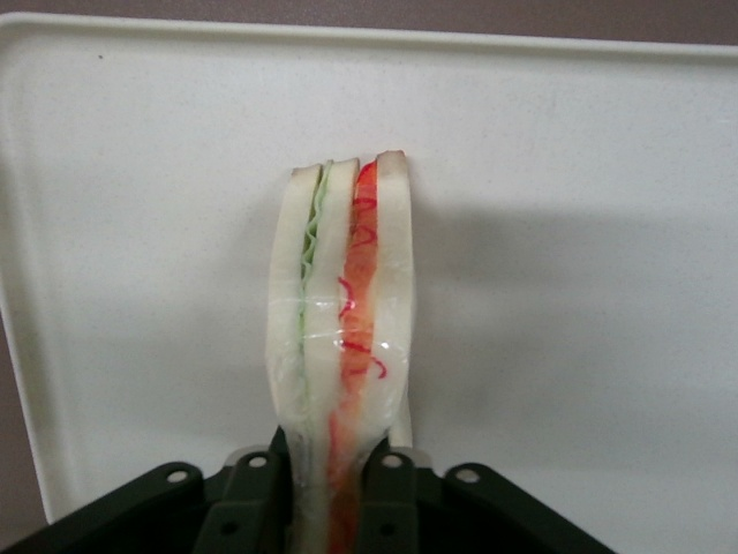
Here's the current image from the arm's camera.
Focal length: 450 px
Query: Tell me how far into the scene point (277, 124) sits, measured from the camera.
Result: 7.1 inches
Query: What's the distance between point (269, 401) and point (595, 242)?
Result: 6.5 inches
Query: What's the camera's distance to point (393, 142)?
Result: 7.1 inches
Query: Looking at this photo, would you say point (291, 501) is nearer to the camera than point (175, 30)? Write 1 for yes and 0 for no.
Result: 1
